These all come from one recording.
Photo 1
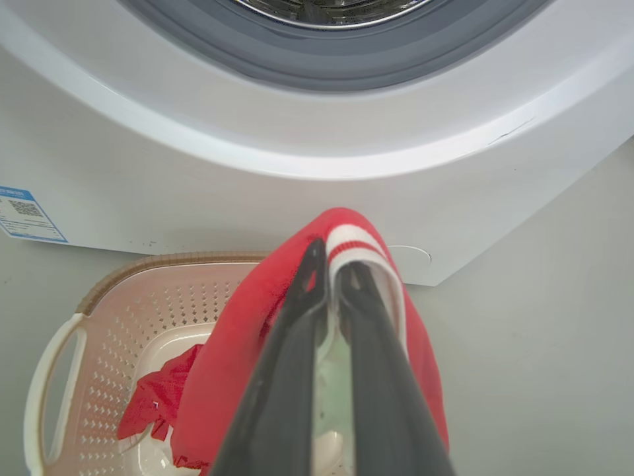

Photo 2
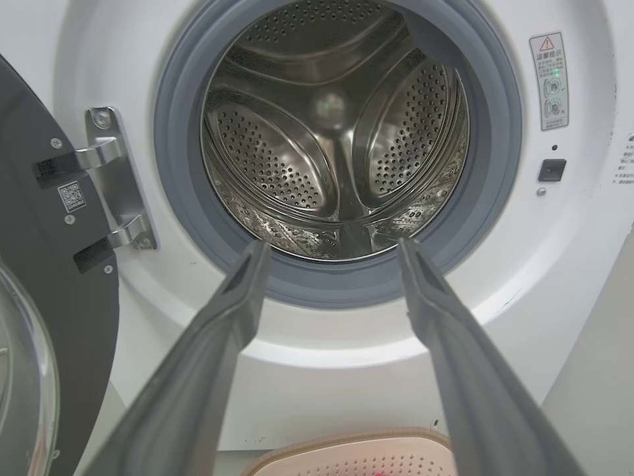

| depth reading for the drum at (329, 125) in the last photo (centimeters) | 65.9 |
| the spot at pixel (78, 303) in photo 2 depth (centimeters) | 28.1 |
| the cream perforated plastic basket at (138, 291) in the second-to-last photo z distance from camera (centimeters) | 34.7 |
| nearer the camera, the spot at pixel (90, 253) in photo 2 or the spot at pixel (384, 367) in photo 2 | spot at pixel (90, 253) in photo 2 |
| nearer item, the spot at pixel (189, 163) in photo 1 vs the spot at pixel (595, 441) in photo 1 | spot at pixel (189, 163) in photo 1 |
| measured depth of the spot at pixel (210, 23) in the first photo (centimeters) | 22.8 |
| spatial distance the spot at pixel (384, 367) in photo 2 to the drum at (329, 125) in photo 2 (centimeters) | 46.5 |
